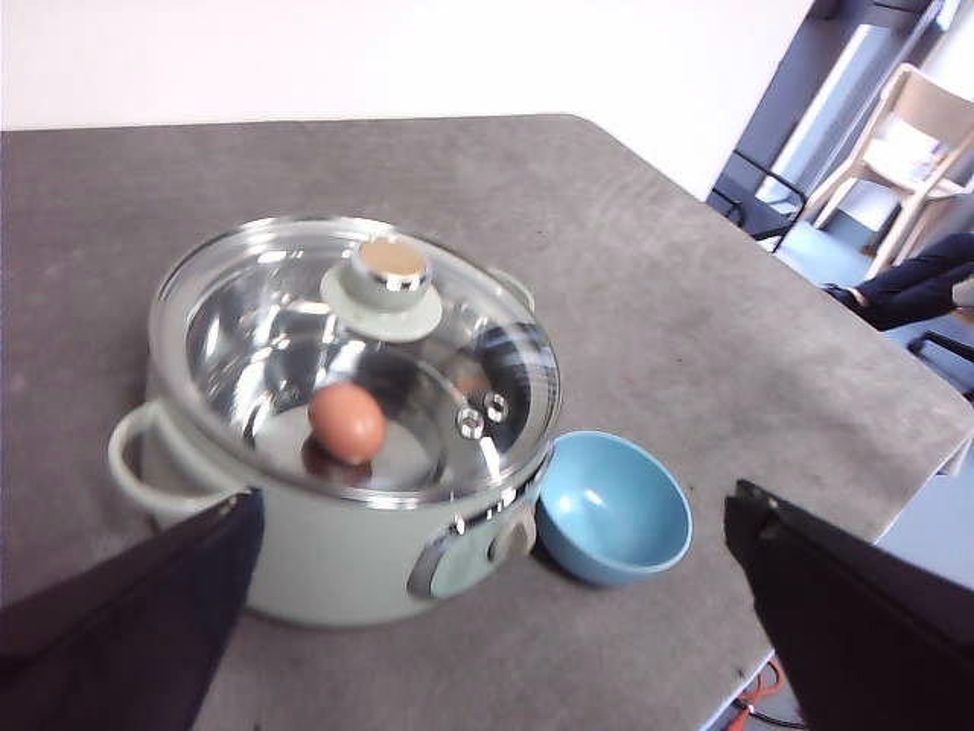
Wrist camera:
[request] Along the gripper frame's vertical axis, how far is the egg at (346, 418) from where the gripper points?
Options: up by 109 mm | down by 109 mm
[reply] down by 109 mm
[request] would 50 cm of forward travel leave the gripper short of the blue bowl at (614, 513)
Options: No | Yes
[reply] No
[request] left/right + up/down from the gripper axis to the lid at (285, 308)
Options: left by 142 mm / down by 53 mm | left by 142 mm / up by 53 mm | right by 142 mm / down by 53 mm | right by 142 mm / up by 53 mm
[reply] left by 142 mm / down by 53 mm
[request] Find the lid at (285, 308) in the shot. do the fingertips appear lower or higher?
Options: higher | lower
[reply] lower
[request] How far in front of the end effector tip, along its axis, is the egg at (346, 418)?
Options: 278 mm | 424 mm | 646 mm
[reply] 278 mm
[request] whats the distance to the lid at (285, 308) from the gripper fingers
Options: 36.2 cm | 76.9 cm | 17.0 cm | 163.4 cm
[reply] 36.2 cm
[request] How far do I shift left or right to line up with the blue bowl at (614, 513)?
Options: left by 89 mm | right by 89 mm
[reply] right by 89 mm
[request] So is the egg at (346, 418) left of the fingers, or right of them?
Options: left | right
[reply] left
